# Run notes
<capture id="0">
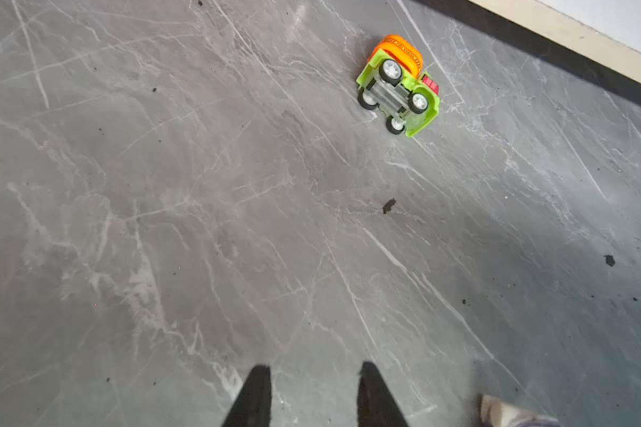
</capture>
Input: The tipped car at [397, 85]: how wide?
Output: 1.9 inches
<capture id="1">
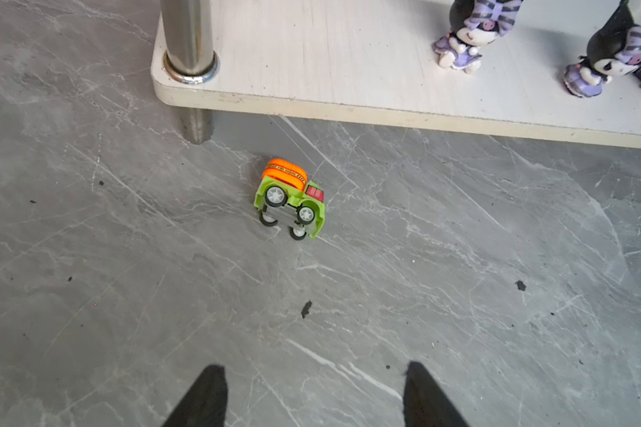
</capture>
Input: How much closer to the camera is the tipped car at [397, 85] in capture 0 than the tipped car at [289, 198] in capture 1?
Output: 1.2 inches
